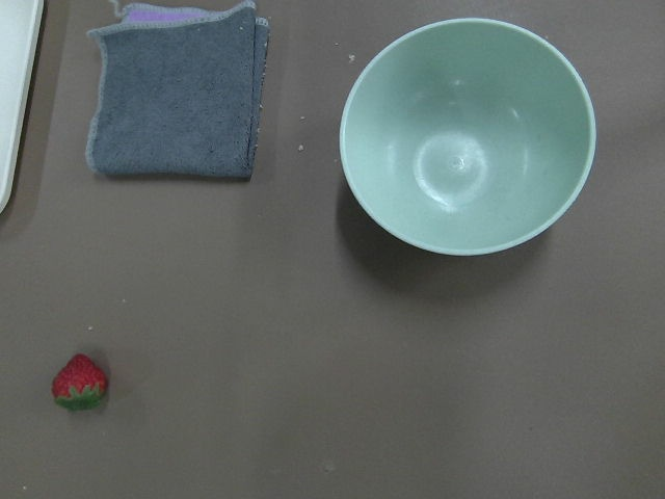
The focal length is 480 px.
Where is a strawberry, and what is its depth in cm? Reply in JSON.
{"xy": [79, 384], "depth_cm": 31.0}
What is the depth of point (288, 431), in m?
0.310
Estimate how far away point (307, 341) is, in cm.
31.6
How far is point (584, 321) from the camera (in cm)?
29.0
